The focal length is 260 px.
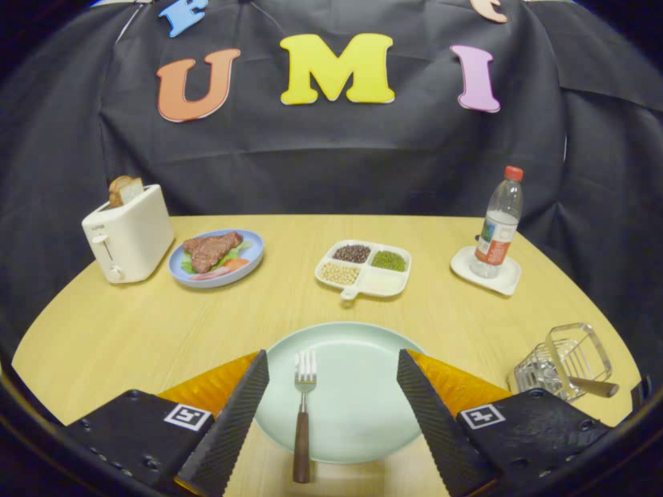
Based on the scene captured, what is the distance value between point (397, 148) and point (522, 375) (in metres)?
0.759

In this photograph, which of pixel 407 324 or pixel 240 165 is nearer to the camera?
pixel 407 324

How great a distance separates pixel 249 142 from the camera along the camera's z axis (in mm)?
719

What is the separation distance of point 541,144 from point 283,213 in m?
1.001

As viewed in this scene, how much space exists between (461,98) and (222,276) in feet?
2.911

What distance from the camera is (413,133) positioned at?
0.710 metres

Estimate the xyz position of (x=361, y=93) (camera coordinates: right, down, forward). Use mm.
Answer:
(89, -547, 653)

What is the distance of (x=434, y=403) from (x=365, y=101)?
2.738ft

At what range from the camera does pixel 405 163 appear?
763mm

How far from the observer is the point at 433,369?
0.114 meters

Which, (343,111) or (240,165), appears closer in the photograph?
(343,111)

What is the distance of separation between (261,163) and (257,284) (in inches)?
20.43

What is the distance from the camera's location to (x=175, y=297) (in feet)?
1.209

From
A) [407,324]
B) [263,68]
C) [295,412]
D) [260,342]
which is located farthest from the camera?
[263,68]

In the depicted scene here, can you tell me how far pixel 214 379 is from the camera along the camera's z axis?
0.101 m

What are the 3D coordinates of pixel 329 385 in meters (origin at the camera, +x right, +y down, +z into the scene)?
(-0.004, 0.169, 0.242)

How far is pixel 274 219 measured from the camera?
0.691 meters

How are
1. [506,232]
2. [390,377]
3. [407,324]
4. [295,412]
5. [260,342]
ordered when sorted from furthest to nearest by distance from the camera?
[506,232], [407,324], [260,342], [390,377], [295,412]

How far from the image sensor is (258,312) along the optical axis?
355mm

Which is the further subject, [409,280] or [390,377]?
[409,280]

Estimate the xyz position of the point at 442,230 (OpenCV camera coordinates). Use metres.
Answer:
(0.288, -0.053, 0.626)

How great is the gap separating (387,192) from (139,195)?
707 millimetres

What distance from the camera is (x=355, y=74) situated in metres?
0.617
